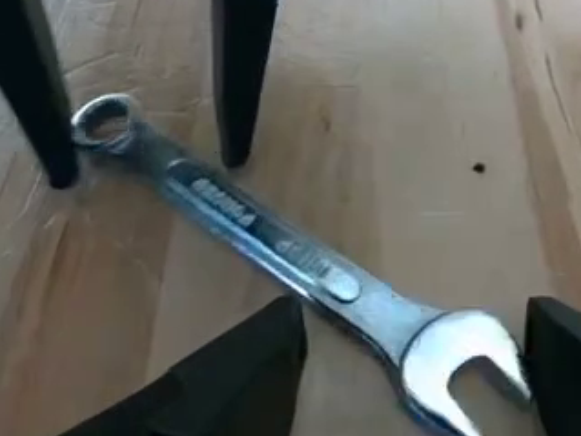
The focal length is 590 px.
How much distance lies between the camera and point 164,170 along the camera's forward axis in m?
0.130

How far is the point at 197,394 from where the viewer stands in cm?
6.9

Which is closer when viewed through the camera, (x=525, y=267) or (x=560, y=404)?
(x=560, y=404)

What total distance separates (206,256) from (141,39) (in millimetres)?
69

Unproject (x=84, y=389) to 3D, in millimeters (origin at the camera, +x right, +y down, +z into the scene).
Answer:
(-34, 29, 104)

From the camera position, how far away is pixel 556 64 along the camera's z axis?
5.79 inches

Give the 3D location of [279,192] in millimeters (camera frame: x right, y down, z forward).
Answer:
(-2, -5, 127)

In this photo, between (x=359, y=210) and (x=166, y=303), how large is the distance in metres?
0.042

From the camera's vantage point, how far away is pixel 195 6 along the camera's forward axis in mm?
164

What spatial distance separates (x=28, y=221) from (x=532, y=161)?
0.354ft

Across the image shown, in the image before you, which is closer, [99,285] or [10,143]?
[99,285]

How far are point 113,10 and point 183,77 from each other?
34 millimetres

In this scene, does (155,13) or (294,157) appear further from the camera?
(155,13)

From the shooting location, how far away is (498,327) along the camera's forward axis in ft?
0.343

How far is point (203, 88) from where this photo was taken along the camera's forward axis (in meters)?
0.145

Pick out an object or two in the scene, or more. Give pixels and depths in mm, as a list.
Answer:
- silver wrench [308, 261]: 115 mm

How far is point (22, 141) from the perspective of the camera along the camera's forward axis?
0.138m

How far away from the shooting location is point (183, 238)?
12.1 cm
